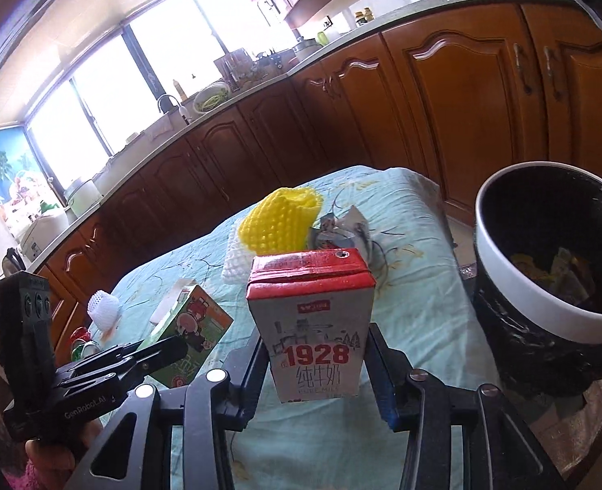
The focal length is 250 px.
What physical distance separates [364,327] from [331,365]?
0.095ft

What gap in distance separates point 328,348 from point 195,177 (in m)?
1.525

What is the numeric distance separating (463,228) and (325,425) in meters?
0.884

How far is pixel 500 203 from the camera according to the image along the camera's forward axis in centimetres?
19.0

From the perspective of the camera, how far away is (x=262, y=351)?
98 mm

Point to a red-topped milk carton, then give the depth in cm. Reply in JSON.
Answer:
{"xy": [311, 322], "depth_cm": 9.6}

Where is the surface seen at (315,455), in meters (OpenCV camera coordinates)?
(0.007, 0.127, 0.113)

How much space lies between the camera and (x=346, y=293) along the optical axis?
0.089 meters

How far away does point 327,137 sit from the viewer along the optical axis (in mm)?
1397

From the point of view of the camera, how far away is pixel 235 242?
0.878 ft

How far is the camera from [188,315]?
18.0 cm

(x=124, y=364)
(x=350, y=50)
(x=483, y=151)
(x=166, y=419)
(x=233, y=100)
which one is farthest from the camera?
(x=233, y=100)

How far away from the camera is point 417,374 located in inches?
2.84

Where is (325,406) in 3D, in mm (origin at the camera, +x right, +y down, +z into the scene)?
(15, 105, 139)

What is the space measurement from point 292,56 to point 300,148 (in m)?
0.802

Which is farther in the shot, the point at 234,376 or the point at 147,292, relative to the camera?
the point at 147,292

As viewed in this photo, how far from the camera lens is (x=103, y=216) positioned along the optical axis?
1215 mm

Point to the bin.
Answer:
(554, 322)

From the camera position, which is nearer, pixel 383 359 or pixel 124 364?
pixel 383 359
